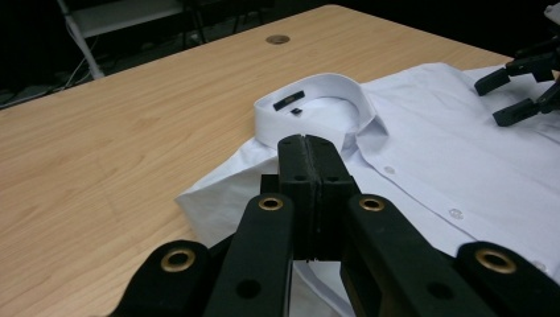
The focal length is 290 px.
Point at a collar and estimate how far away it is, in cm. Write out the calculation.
Position in the image: (280, 122)
Edges: (255, 109), (375, 112)
Span in the image = √((375 − 255)² + (112 − 109)²) = 120 px
Actual span ≈ 14.0 cm
Depth = focal length × actual span / span in the image = 290 × 14.0 / 120 = 33.8 cm
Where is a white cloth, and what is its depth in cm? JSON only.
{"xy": [465, 172], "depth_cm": 31.4}
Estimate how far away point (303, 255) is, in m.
0.091
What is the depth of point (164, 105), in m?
0.428
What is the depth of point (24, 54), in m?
1.701
